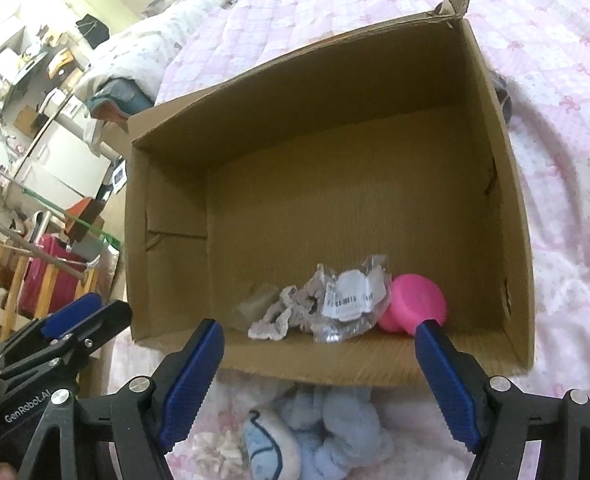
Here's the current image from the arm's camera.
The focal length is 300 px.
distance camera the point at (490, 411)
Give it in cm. Close to 5.9cm.
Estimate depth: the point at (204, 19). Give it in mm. Estimated at 675mm.
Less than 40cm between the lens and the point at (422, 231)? Yes.
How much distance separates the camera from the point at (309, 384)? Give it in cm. Around 18.5cm.
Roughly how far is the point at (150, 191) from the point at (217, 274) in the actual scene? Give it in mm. It comes to 110mm.
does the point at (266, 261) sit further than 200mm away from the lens Yes.
